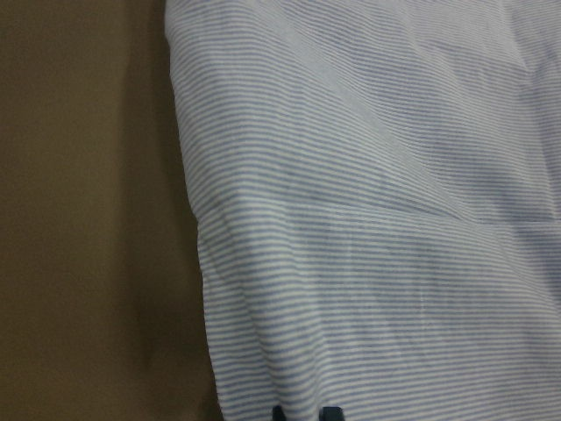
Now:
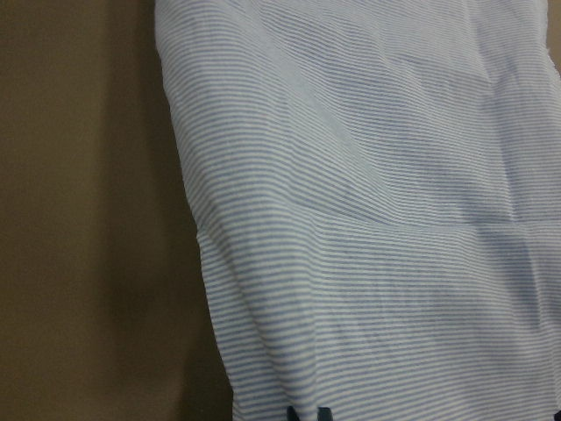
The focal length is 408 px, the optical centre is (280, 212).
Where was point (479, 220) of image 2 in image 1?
[518, 218]
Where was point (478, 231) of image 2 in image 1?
[517, 230]
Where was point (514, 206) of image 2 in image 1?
[556, 203]
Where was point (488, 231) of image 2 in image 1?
[529, 231]
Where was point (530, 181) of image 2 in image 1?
out of view
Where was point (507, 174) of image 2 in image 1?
[547, 169]
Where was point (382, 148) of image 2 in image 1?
[413, 140]
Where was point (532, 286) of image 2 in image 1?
out of view
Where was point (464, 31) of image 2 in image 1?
[498, 17]
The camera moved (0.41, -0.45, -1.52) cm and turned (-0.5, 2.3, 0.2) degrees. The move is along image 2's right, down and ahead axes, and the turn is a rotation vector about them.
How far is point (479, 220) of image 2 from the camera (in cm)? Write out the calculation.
In image 1: (518, 218)
Lens distortion: small
Corrected for the turn = (518, 218) rotated by (0.5, -2.3, -0.2) degrees = (497, 214)
Shift in x = 497 − 479 = 18 px
Pixels from centre = 497 − 280 = 217 px
Depth = (focal length × move right − pixels from centre × move ahead) / shift = (408 × 0.41 − 217 × (-1.52)) / 18 = (167.28 − (-329.84)) / 18 = 497.12 / 18 = 27.6 cm
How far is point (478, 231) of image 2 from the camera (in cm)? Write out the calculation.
In image 1: (517, 230)
Lens distortion: small
Corrected for the turn = (517, 230) rotated by (0.5, -2.3, -0.2) degrees = (496, 225)
Shift in x = 496 − 478 = 18 px
Pixels from centre = 496 − 280 = 216 px
Depth = (focal length × move right − pixels from centre × move ahead) / shift = (408 × 0.41 − 216 × (-1.52)) / 18 = (167.28 − (-328.32)) / 18 = 495.6 / 18 = 27.5 cm
